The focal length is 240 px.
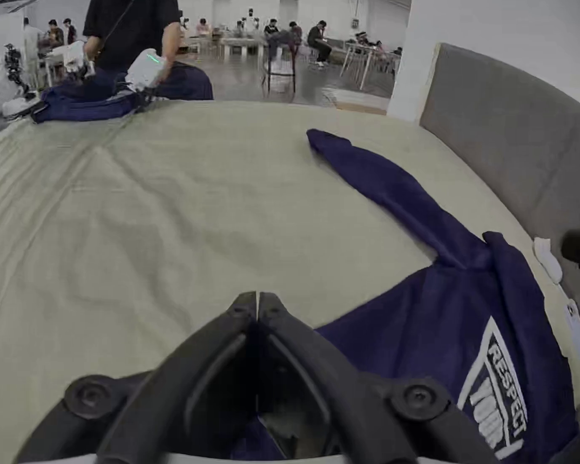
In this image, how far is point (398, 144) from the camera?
0.65 meters

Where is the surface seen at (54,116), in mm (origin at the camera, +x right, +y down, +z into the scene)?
(-882, -404, 522)

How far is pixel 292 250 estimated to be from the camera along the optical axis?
0.32m

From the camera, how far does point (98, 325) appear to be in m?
0.20

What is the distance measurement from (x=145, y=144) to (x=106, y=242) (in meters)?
0.30

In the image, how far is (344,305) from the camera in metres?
0.28

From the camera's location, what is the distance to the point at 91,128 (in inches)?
19.50

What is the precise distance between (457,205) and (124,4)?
1.43m

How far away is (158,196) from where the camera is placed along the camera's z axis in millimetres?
348

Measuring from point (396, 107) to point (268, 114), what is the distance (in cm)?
96.8

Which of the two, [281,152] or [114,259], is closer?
[114,259]

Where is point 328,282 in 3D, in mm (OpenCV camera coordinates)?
(49, 63, 295)

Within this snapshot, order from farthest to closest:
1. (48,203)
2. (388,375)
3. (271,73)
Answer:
(271,73)
(48,203)
(388,375)

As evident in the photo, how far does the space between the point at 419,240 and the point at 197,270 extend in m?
0.34

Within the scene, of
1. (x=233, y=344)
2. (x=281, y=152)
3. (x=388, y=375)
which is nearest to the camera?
(x=233, y=344)

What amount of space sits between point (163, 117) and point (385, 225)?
25.30 inches

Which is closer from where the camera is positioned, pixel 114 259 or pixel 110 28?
pixel 114 259

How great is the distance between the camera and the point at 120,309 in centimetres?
21.6

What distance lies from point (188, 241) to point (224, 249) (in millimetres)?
50

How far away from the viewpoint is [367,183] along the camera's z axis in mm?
437

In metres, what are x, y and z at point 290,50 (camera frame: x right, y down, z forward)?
(0.066, -2.113, 2.268)

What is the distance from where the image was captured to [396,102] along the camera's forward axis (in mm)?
1208

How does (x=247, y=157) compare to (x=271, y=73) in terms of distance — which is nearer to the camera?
(x=247, y=157)
